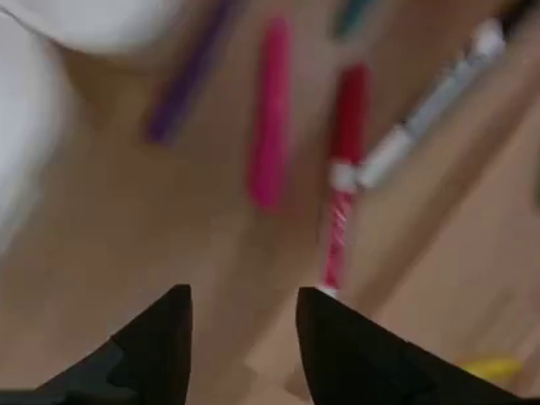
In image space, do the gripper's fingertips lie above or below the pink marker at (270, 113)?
below
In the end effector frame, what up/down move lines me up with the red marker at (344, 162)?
up 1.9 centimeters
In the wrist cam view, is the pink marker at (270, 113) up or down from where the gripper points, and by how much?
up 4.2 centimeters
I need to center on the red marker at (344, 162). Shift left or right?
right
